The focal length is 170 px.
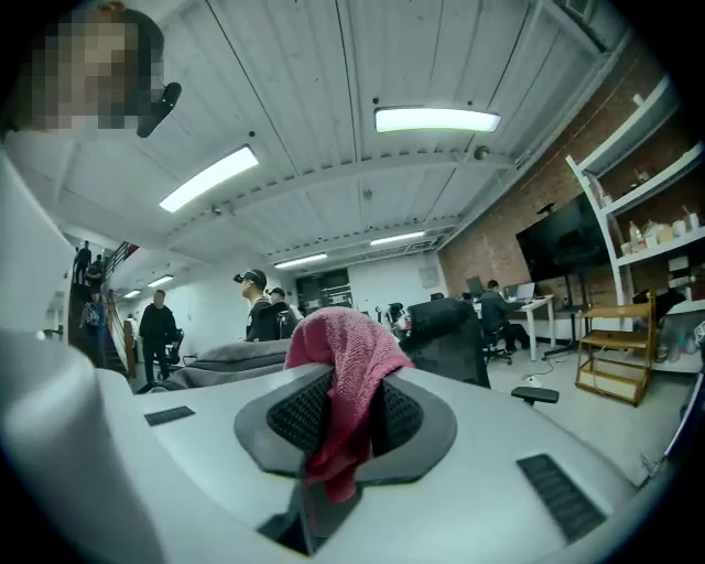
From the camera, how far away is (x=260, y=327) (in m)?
1.07

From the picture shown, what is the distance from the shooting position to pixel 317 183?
1840 mm

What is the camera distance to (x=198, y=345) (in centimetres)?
305.1

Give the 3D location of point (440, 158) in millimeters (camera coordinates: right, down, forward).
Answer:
(1195, -1584, 1729)

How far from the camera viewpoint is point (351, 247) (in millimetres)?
4380

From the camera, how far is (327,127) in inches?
52.01

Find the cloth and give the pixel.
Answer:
(343, 343)

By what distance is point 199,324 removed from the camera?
10.322 feet

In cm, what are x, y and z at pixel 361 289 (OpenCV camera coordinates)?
(39.0, 26.3, 470.5)

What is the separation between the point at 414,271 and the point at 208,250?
528.3 cm

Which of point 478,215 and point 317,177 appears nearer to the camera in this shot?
point 317,177

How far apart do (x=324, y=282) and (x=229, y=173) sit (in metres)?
3.88

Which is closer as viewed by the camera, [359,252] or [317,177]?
[317,177]

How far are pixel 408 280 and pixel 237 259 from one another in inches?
174.28

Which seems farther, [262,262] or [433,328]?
[262,262]

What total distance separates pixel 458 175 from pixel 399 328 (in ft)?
8.97

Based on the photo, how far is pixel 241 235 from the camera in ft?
9.42

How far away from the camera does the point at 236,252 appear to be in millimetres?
3365
